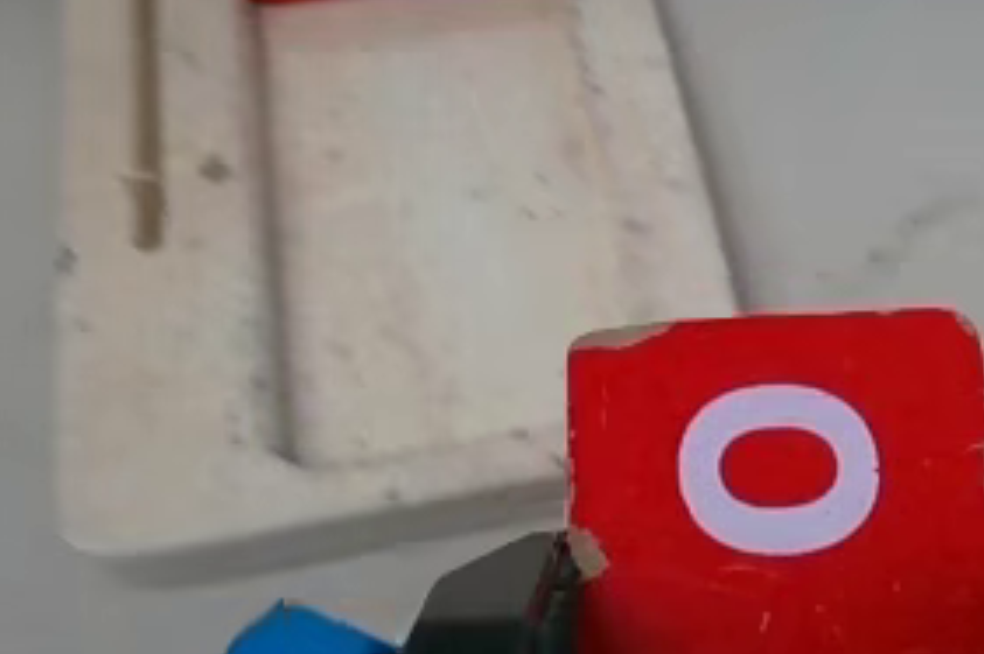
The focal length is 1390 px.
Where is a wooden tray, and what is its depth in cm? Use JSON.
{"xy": [474, 347], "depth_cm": 12.8}
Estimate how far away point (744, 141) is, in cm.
14.0
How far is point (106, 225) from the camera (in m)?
0.14
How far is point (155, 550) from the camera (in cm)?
11.9
